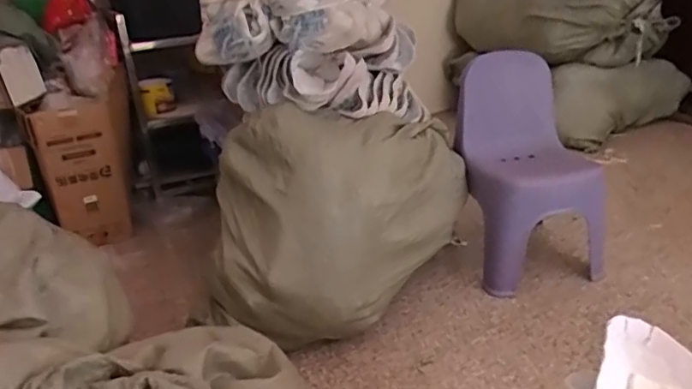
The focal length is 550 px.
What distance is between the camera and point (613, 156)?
2.085 m

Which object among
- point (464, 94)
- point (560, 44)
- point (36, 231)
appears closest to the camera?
point (36, 231)

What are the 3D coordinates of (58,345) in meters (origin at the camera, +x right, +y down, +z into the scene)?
(-0.412, 0.217, 0.781)

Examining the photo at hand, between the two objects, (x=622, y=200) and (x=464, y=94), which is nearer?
(x=464, y=94)

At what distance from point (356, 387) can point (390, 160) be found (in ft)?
1.628

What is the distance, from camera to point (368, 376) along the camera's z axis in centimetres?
119.7

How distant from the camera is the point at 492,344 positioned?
1.261 meters

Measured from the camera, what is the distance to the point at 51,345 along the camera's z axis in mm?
781

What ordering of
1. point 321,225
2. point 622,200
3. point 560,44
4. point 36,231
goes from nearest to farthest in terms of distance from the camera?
point 36,231
point 321,225
point 622,200
point 560,44

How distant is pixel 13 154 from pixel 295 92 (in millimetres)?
1183

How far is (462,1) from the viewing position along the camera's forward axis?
89.63 inches

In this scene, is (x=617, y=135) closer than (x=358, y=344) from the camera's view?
No

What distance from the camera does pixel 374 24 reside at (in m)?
1.187

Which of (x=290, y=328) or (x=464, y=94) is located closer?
(x=290, y=328)

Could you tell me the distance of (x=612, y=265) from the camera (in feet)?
4.901

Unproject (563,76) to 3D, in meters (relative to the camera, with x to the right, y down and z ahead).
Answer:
(0.851, -0.460, 2.128)

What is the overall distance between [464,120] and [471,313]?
0.498 m

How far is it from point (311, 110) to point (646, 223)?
44.26 inches

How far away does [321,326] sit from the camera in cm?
123.4

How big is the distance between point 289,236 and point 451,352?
456 mm

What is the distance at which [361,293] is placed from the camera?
1209 millimetres

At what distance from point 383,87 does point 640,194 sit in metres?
1.062

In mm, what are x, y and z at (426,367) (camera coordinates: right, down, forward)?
(178, 384, 1212)
